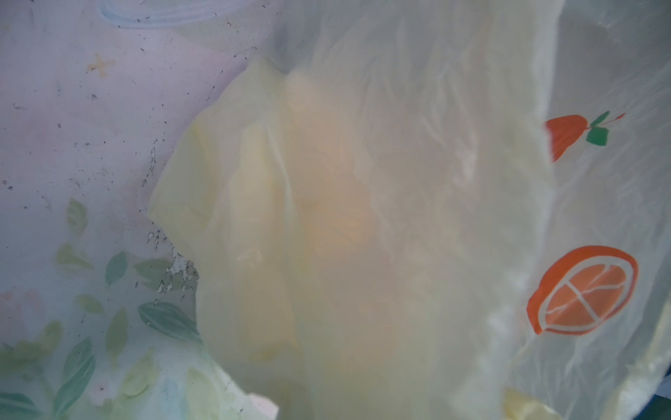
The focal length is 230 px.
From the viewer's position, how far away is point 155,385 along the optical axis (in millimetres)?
200

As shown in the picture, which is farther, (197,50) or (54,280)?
(197,50)

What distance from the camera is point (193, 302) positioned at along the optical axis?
21.1 centimetres

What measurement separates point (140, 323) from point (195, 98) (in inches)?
7.88

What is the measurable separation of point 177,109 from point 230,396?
0.832 ft

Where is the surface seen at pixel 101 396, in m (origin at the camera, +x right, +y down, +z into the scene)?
(-0.187, 0.129, 0.193)

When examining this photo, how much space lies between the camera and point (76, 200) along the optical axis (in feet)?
0.673

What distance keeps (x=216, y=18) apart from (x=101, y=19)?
0.104 meters

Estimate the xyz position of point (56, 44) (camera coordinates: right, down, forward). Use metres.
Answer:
(-0.248, -0.159, 0.217)

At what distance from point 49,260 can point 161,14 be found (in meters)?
0.237

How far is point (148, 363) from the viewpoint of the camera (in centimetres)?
20.0

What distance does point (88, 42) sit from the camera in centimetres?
22.1

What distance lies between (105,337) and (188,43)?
26.5 centimetres

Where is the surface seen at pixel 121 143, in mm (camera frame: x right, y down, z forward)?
(-189, -73, 216)

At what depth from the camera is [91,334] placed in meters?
0.196

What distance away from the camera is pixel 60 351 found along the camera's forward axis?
0.191m

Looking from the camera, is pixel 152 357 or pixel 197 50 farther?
pixel 197 50

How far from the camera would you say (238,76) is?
23.9 cm

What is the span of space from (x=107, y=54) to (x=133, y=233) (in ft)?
0.533

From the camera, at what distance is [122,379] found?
196mm

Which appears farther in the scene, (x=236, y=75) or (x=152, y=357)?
(x=236, y=75)
